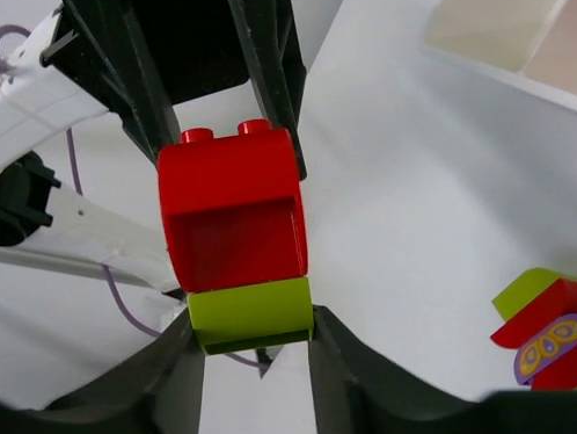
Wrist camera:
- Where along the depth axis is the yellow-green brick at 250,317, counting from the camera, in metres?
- About 0.12 metres.
